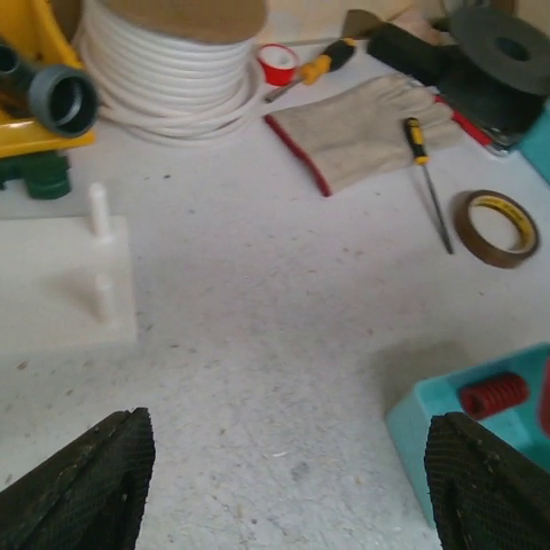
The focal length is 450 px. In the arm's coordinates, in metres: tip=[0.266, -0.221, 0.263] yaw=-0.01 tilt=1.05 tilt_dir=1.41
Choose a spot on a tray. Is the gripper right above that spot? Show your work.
Tray: pixel (413, 445)
Going straight down, the gripper lands at: (203, 530)
Gap right in the picture ≈ 0.147 m
Gap up in the picture ≈ 0.057 m
Picture right, in the arm's axes = (cos(yaw), sin(yaw)) = (cos(-0.01), sin(-0.01)) = (1.000, -0.010)
Picture up, in the arm's axes = (-sin(yaw), cos(yaw)) = (0.010, 1.000)
Move = gap right · picture right + gap up · picture up = 0.147 · (1.000, -0.010) + 0.057 · (0.010, 1.000) = (0.148, 0.056) m
Goal = tip + move = (0.266, -0.221) + (0.148, 0.056) = (0.414, -0.165) m
Distance to move = √(0.148² + 0.056²) = 0.158 m
Lined up (within 0.02 m)? 0.158 ≥ 0.02, so no
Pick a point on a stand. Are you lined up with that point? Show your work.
Stand: pixel (26, 287)
Going straight down, the gripper lands at: (203, 530)
Gap right in the picture ≈ -0.157 m
Gap up in the picture ≈ 0.161 m
Picture right, in the arm's axes = (cos(yaw), sin(yaw)) = (cos(-0.01), sin(-0.01)) = (1.000, -0.010)
Picture up, in the arm's axes = (-sin(yaw), cos(yaw)) = (0.010, 1.000)
Move = gap right · picture right + gap up · picture up = -0.157 · (1.000, -0.010) + 0.161 · (0.010, 1.000) = (-0.155, 0.163) m
Goal = tip + move = (0.266, -0.221) + (-0.155, 0.163) = (0.111, -0.058) m
Distance to move = √((-0.155)² + 0.163²) = 0.225 m
Lined up (within 0.02 m)? 0.225 ≥ 0.02, so no
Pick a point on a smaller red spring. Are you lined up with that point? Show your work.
Smaller red spring: pixel (493, 393)
Going straight down, the gripper lands at: (203, 530)
Gap right in the picture ≈ 0.226 m
Gap up in the picture ≈ 0.103 m
Picture right, in the arm's axes = (cos(yaw), sin(yaw)) = (cos(-0.01), sin(-0.01)) = (1.000, -0.010)
Picture up, in the arm's axes = (-sin(yaw), cos(yaw)) = (0.010, 1.000)
Move = gap right · picture right + gap up · picture up = 0.226 · (1.000, -0.010) + 0.103 · (0.010, 1.000) = (0.227, 0.101) m
Goal = tip + move = (0.266, -0.221) + (0.227, 0.101) = (0.493, -0.120) m
Distance to move = √(0.227² + 0.101²) = 0.248 m
Lined up (within 0.02 m)? 0.248 ≥ 0.02, so no
